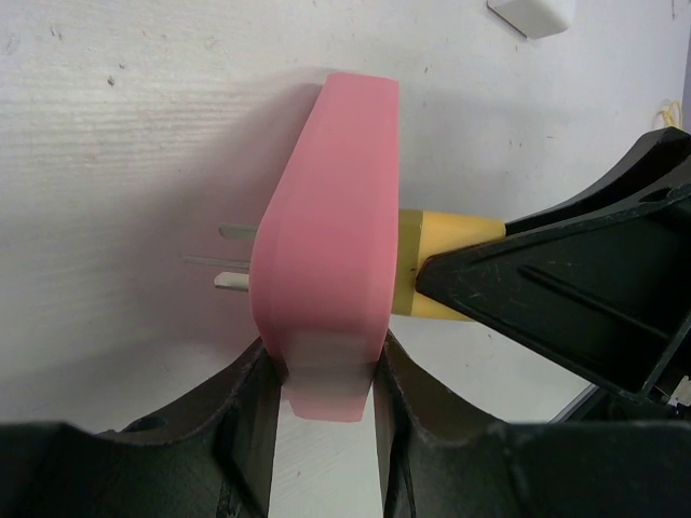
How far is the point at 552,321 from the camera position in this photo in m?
0.145

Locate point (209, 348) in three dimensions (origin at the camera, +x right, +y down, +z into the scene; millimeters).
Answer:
(-59, 35, 172)

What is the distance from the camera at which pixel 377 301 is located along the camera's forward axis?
3.47 inches

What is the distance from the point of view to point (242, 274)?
16.3cm

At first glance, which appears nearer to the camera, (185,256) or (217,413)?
(217,413)

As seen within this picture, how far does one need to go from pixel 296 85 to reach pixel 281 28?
0.023 metres

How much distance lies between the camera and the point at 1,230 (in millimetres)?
124

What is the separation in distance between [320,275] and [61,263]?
3.96 inches

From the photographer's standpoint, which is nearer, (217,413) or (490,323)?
(217,413)

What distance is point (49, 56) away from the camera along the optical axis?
0.415 feet

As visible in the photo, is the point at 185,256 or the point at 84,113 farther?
the point at 185,256

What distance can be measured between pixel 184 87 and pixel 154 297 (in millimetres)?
78

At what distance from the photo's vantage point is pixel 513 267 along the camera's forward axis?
14.5cm

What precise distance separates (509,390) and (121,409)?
295mm

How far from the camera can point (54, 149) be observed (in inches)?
5.12

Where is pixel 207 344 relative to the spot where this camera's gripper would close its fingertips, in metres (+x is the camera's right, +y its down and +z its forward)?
(-0.051, 0.009, 0.023)

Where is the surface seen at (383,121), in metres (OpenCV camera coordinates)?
(0.010, -0.045, 0.134)

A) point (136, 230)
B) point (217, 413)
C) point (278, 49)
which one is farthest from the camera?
point (278, 49)

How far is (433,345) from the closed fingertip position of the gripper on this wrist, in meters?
0.140

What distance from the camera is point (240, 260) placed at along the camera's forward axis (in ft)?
0.576

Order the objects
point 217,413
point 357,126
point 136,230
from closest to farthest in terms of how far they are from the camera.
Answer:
1. point 217,413
2. point 357,126
3. point 136,230

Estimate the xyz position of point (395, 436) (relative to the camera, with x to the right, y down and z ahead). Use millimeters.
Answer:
(9, 35, 83)

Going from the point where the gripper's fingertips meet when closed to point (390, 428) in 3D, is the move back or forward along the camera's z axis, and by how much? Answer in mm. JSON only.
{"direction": "back", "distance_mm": 56}

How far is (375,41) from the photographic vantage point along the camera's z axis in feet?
0.682

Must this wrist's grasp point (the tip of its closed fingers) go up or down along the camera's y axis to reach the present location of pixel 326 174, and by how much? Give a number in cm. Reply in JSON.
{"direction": "up", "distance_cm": 4.6}

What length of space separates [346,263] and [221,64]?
0.383ft

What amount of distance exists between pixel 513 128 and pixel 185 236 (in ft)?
0.800
